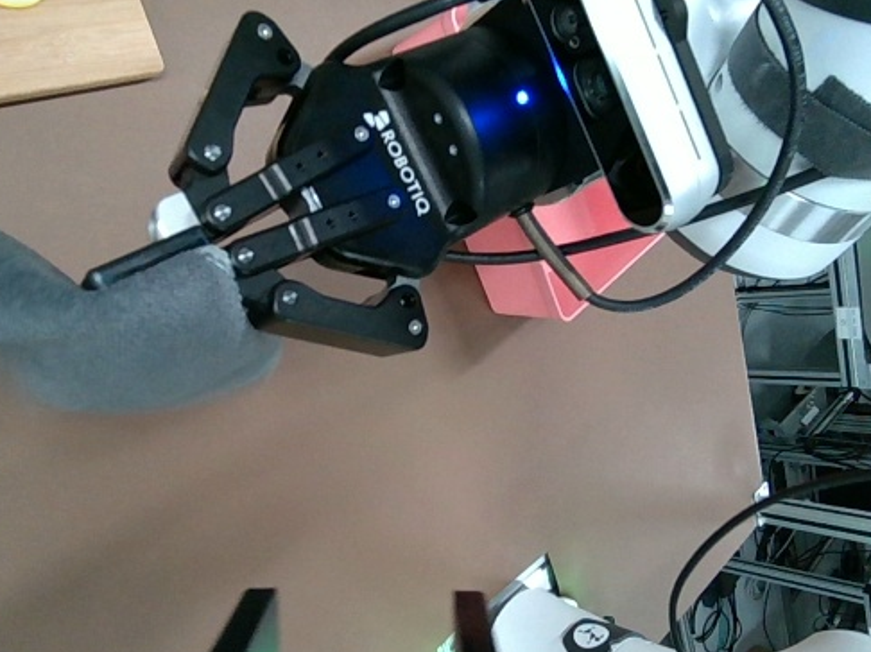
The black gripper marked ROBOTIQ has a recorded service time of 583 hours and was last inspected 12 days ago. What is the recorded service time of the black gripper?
The recorded service time of the black gripper is 583 hours.
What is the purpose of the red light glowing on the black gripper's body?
The glowing light is blue, not red.
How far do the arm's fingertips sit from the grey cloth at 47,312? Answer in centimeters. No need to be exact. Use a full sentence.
The distance separating the grey cloth at 47,312 from the fingertips is 12 cm.
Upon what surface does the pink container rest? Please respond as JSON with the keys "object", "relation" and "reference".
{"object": "pink container", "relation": "on", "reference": "brown tabletop"}
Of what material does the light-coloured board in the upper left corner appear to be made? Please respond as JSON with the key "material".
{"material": "wood"}
